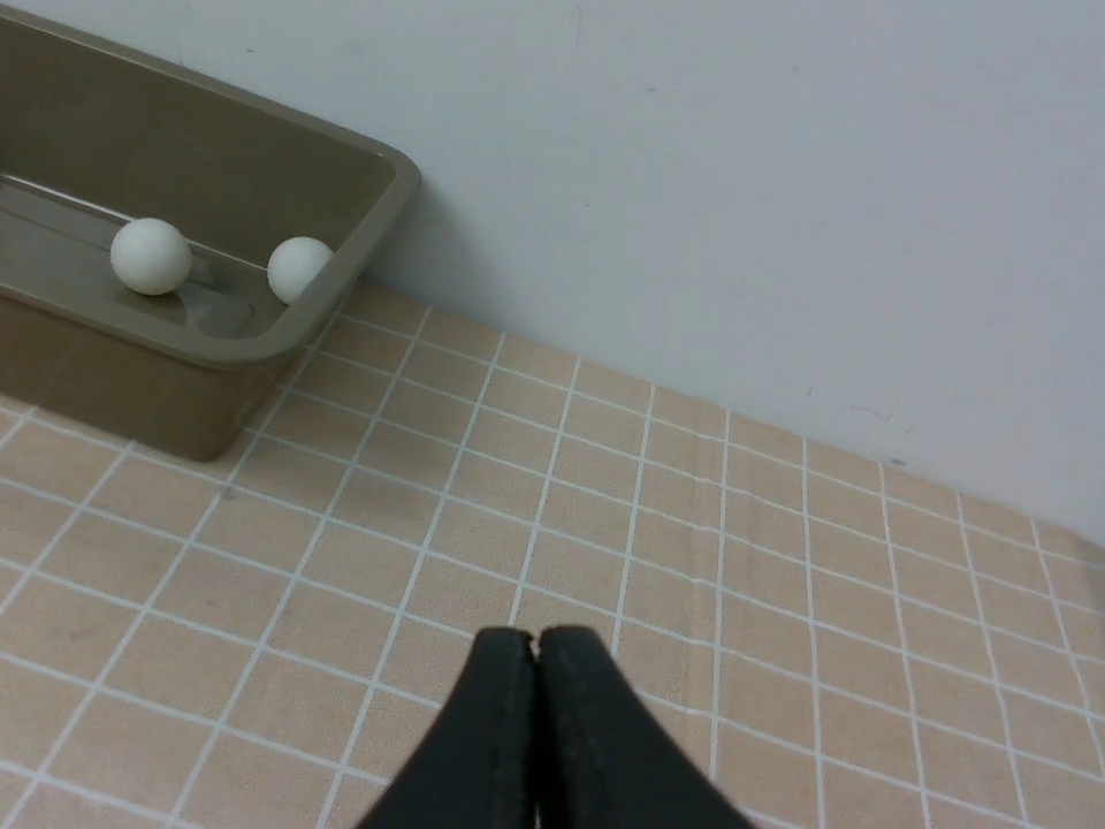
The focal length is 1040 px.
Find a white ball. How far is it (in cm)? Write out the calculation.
Pixel: (149, 249)
Opposite edges: (124, 284), (177, 230)
Span in pixels = sqrt((177 - 124)^2 + (284 - 230)^2) = 76 px
Real span ≈ 4.0 cm
Depth = focal length * real span / span in pixels = 1040 * 4.0 / 76 = 54.7 cm
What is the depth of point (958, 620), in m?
0.550
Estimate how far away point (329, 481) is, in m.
0.505
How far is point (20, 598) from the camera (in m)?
0.412
